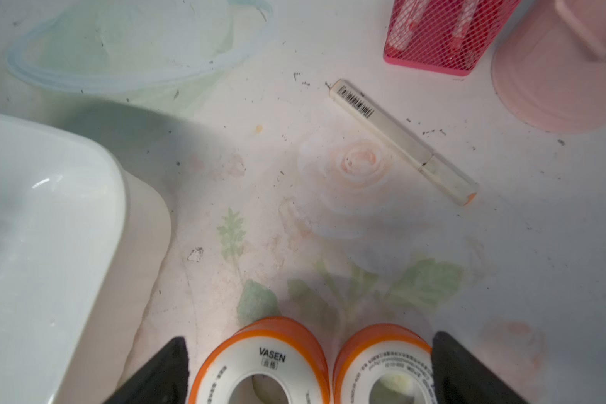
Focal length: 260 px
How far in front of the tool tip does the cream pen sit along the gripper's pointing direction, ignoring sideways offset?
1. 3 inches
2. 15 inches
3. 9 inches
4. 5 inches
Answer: 4
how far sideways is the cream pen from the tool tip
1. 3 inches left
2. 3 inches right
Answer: 2
